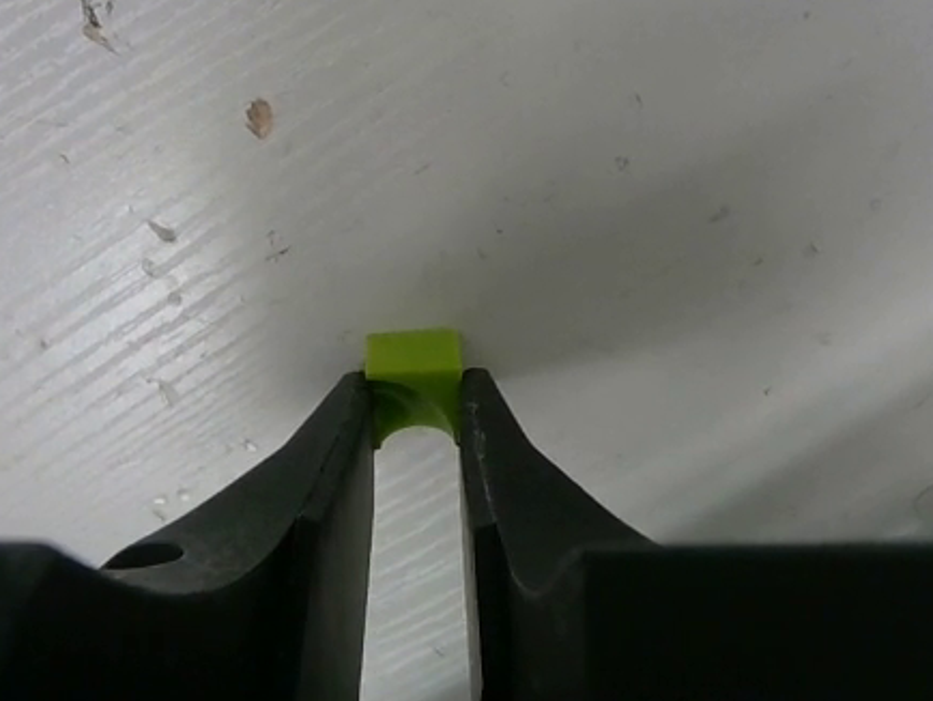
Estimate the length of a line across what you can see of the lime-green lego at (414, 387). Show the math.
Actual span: about 1.7 cm
Endpoints: (412, 332), (417, 425)
Apparent span = sqrt((417 - 412)^2 + (425 - 332)^2) = 93 px
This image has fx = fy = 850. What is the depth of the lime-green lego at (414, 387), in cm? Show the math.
Distance = focal length * actual span / apparent span = 850 * 1.7 / 93 = 15.5 cm
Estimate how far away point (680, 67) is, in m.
0.134
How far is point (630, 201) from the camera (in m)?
0.143
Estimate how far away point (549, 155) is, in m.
0.138
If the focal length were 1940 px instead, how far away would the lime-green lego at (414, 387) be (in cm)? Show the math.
Distance = focal length * actual span / apparent span = 1940 * 1.7 / 93 = 35.5 cm
